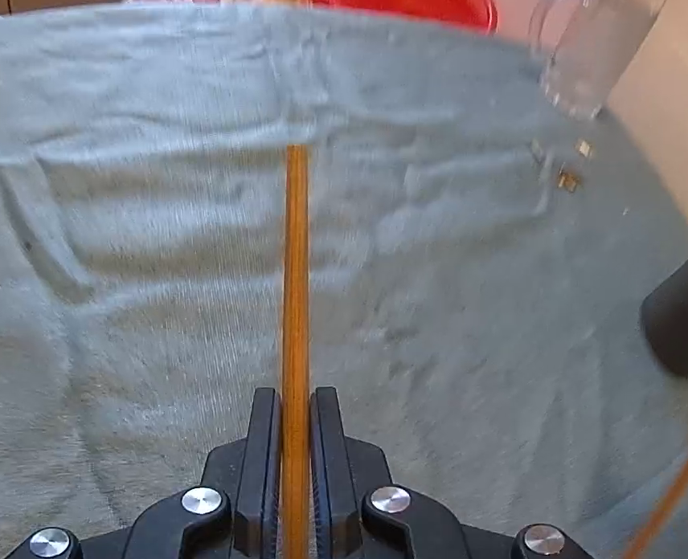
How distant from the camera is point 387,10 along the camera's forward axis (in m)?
0.813

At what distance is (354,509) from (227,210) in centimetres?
23.3

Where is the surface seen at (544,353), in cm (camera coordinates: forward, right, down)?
(29.2, 12.7, 4.7)

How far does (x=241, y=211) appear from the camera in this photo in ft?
0.939

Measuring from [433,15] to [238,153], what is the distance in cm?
69.6

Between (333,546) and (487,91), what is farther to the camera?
(487,91)

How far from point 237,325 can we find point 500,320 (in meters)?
0.160

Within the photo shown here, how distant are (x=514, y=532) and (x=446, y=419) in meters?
0.073

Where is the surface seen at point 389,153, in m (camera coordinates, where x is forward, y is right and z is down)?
(0.352, 0.034, -0.092)

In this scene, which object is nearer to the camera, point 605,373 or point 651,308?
point 605,373

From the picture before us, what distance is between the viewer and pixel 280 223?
0.949 ft

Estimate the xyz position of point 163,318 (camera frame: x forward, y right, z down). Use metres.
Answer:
(0.236, -0.090, 0.020)

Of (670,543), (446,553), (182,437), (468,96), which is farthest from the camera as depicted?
(468,96)

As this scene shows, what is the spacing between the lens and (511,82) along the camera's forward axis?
1.559 ft

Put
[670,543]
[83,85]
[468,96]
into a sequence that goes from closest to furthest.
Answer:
[670,543]
[83,85]
[468,96]

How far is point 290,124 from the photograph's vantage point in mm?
341

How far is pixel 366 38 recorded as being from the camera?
0.444 meters

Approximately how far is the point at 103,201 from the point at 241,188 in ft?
0.281

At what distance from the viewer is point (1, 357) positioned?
7.77 inches

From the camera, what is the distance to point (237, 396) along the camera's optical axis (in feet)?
0.741

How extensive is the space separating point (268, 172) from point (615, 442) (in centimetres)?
28.5

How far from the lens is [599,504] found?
24.4 centimetres

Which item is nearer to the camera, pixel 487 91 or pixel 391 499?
pixel 391 499
